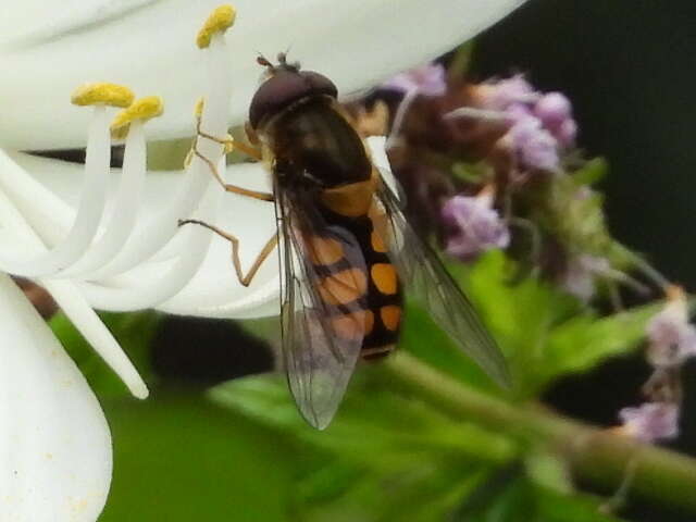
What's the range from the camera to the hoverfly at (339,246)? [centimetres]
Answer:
7 cm
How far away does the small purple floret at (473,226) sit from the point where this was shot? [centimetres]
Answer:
8 cm
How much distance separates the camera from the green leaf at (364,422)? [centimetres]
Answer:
9 cm
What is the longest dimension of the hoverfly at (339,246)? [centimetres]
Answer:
1 cm
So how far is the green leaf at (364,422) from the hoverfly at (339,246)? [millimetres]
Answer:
17 mm
